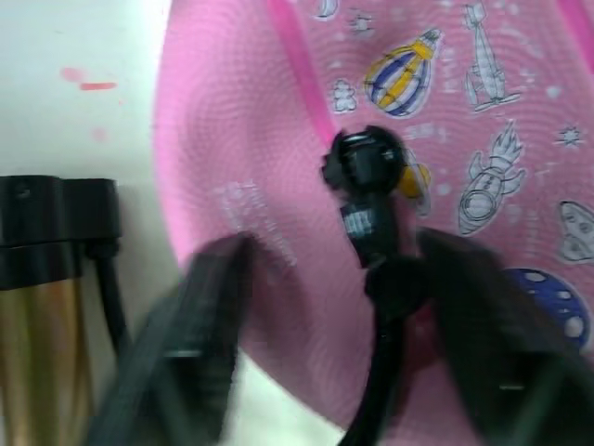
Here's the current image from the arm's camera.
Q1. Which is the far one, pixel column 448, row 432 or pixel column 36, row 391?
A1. pixel column 36, row 391

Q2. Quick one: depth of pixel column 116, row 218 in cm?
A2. 12.8

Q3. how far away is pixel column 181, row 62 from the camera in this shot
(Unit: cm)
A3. 9.3

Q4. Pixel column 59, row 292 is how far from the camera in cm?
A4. 11.6

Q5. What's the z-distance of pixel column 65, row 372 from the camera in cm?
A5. 11.6

